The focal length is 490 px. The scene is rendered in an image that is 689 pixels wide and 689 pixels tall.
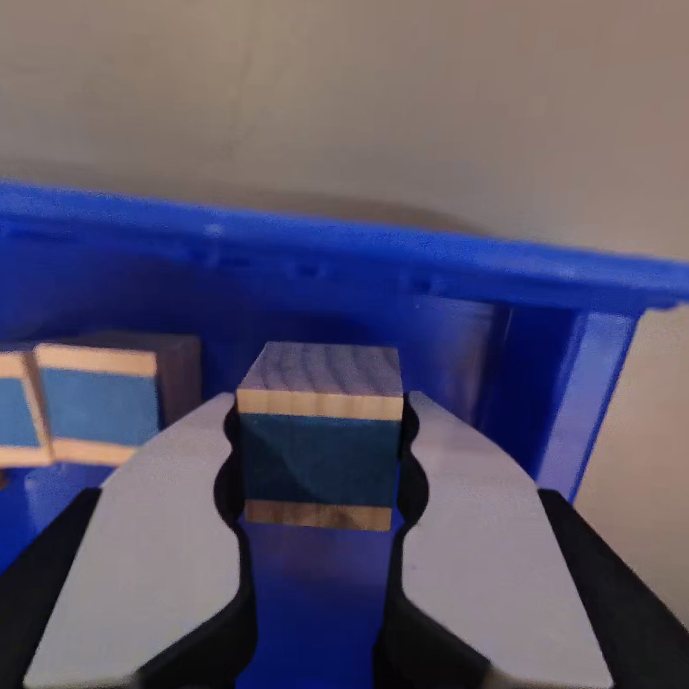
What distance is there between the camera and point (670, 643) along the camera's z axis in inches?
2.39

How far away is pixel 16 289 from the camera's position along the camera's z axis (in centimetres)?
19.1

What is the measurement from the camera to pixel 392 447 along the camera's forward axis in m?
0.114

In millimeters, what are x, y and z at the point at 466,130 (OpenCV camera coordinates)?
(38, -63, 172)

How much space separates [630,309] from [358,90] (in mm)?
110

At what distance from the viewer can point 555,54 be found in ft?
0.548

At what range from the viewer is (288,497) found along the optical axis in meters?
0.118

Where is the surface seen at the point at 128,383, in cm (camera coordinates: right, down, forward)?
(-6.8, 1.4, 15.1)

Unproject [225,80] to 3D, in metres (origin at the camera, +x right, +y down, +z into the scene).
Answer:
(-0.039, -0.081, 0.176)

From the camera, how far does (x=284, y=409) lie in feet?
0.370

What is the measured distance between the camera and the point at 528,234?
0.575 ft

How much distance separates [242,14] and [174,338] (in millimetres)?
102

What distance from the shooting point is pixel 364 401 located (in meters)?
0.112

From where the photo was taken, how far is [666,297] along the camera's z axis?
0.084 m
